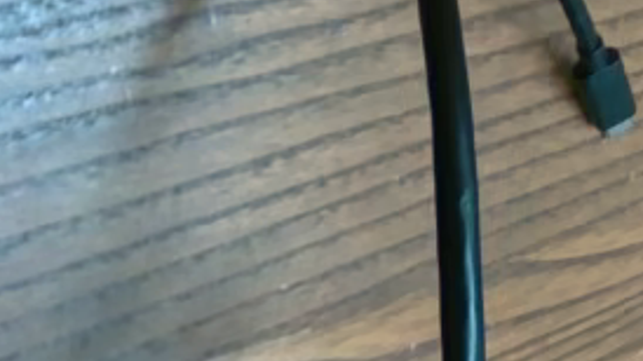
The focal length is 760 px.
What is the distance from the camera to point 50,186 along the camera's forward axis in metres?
0.130

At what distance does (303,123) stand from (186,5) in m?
0.030

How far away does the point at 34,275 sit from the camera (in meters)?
0.131

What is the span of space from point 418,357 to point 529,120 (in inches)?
2.46

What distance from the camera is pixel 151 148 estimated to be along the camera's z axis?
137mm

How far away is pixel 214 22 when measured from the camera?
0.140 meters

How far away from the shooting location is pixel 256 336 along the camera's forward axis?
0.151 metres

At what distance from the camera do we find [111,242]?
136 millimetres

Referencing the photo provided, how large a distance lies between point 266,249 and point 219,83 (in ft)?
0.106

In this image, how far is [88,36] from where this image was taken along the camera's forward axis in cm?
13.0

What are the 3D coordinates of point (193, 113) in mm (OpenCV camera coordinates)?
(-21, -12, 140)

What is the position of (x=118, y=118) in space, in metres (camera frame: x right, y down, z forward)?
(-0.032, -0.010, 0.134)

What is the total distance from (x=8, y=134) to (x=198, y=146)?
29mm

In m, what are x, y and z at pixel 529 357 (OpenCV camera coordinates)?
(0.054, 0.046, 0.192)

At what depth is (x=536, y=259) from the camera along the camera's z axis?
0.188 meters

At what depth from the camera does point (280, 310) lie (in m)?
0.153

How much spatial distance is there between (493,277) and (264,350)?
0.061 m
